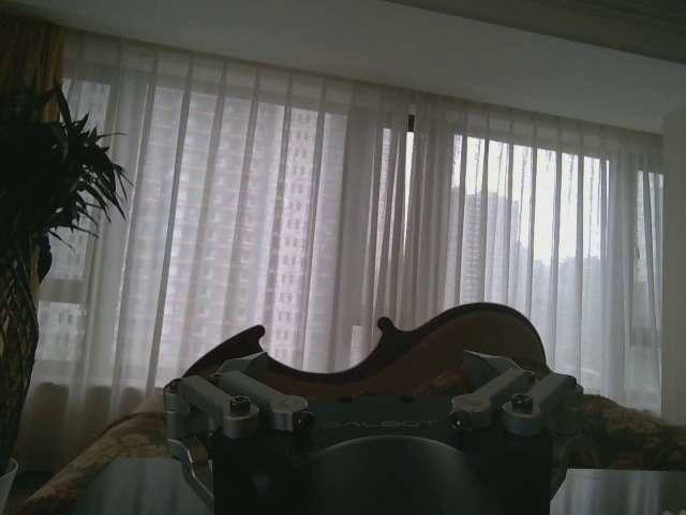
more remote of the point at (534, 340) and the point at (279, 277): The point at (279, 277)
more remote of the point at (411, 296) and the point at (42, 138): The point at (411, 296)
more remote of the point at (383, 165) and the point at (137, 322): The point at (383, 165)
the point at (42, 138) / the point at (534, 340) distance: 2.13 meters
camera depth of the point at (189, 115): 2.39 meters
distance from the point at (189, 115) to the point at (383, 165): 1.17 meters
